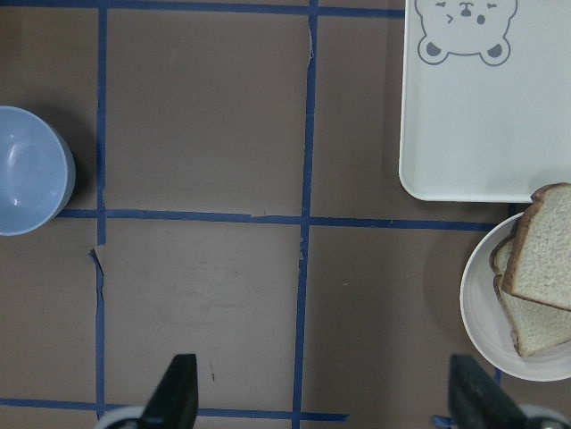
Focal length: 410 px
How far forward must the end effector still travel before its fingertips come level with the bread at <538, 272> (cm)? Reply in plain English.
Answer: Only counting the approach direction, the bread at <538, 272> is forward of the fingertip plane by 28.1 cm.
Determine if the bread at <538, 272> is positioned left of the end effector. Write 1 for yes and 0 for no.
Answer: 0
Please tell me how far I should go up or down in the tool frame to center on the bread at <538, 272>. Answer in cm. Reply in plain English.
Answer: The up/down offset of the bread at <538, 272> from the tool axis, in gripper coordinates, is 3.4 cm down.
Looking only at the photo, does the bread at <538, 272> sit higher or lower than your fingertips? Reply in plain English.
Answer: The bread at <538, 272> is higher in the photo.
